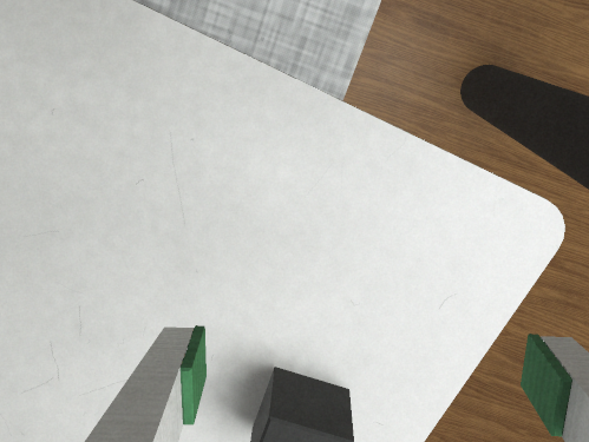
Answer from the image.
Where along the depth axis is the spot at pixel x=457, y=160, counting from the camera? Report lengths in cm.
22.2cm.
Where along the depth axis is the block at x=300, y=431, counting from the camera? Report lengths in cm.
22.7cm.
Where along the depth axis is the spot at pixel x=412, y=127, counting from the camera? Report lengths in cm.
110.0cm.
Where along the depth axis is the spot at pixel x=503, y=423, counting from the camera? Report lengths in cm.
132.6cm.
Where along the depth axis is the spot at pixel x=537, y=46, counting from the camera? Report lengths in cm.
104.1cm.
Where along the depth axis is the spot at pixel x=18, y=153, counting from the camera? Report lengths in cm.
22.7cm.
camera to the spot at pixel x=322, y=64 longer than camera to the spot at pixel x=46, y=413? Write 1 for yes and 0 for no.
0
